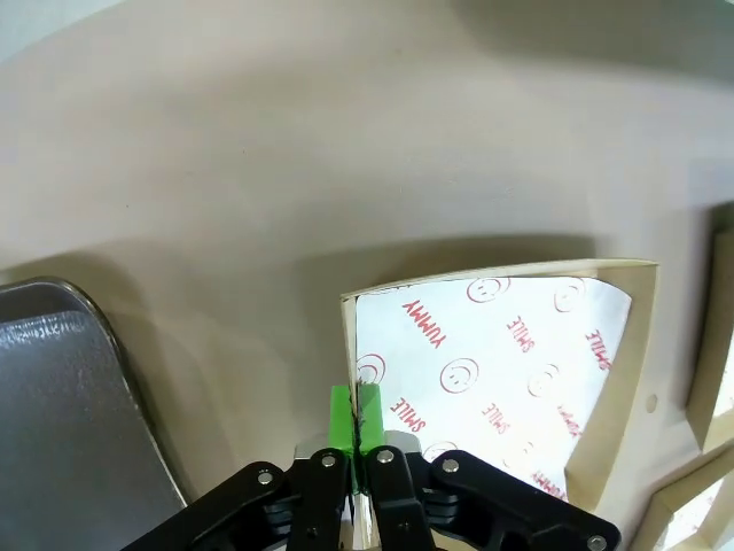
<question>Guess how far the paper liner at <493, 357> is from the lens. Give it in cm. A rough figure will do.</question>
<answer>Roughly 17cm</answer>
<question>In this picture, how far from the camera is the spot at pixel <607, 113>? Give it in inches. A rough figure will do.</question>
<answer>Roughly 6in</answer>
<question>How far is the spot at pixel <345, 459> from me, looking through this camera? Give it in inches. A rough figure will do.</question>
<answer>Roughly 4in</answer>
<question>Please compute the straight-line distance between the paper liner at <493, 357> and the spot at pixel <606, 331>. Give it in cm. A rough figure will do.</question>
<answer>Roughly 6cm</answer>
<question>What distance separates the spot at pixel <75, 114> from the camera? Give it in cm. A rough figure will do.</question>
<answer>Roughly 13cm</answer>
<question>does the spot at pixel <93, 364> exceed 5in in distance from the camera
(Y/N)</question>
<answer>Y</answer>
